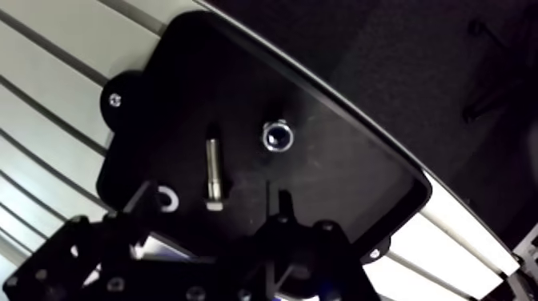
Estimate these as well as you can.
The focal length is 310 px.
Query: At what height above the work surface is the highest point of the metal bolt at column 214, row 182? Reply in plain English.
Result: It reaches 0.9 inches.
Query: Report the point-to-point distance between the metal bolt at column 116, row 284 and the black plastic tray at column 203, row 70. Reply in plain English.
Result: About 5.0 inches apart.
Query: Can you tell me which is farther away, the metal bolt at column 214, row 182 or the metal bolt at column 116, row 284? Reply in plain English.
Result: The metal bolt at column 214, row 182 is the more distant one.
